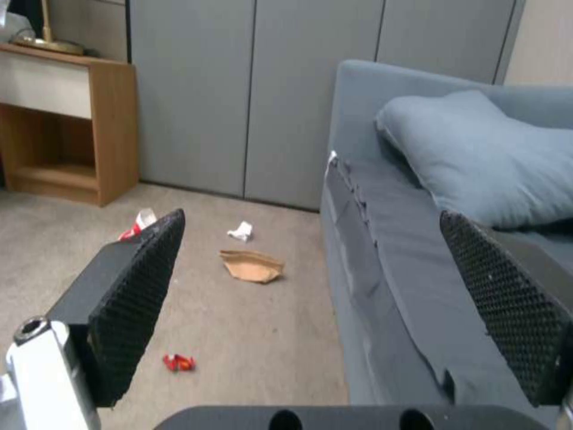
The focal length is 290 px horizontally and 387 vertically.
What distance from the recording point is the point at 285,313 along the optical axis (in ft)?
2.655

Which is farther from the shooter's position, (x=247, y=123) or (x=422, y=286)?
(x=247, y=123)

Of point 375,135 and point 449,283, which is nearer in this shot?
point 449,283

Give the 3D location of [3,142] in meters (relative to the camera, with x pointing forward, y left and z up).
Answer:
(1.111, 1.101, 0.218)

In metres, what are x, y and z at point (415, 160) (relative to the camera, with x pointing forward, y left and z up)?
(0.820, -0.362, 0.119)

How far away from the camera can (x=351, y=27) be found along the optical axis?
3.977 ft

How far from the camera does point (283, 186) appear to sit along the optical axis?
1.446 m

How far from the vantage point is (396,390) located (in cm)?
33.6

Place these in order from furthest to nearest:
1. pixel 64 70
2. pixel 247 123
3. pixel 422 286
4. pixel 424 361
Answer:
pixel 247 123 → pixel 64 70 → pixel 422 286 → pixel 424 361

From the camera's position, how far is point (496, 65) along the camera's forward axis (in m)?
1.214

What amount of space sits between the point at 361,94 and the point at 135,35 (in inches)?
39.32

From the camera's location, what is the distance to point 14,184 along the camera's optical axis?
1181 millimetres

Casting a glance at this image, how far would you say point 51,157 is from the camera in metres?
1.319

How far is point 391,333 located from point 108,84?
4.025 ft

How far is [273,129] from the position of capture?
1.367 m

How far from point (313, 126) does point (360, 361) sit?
0.966m

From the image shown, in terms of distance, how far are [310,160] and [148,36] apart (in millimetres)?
831

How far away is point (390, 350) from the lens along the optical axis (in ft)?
1.194

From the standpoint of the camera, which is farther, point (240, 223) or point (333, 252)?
point (240, 223)

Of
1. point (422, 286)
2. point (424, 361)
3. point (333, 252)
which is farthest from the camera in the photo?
point (333, 252)

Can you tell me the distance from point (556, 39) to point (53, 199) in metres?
1.906

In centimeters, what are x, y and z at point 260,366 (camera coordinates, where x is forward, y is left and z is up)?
(64.7, 6.2, -25.2)

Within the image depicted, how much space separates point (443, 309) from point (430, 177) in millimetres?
467
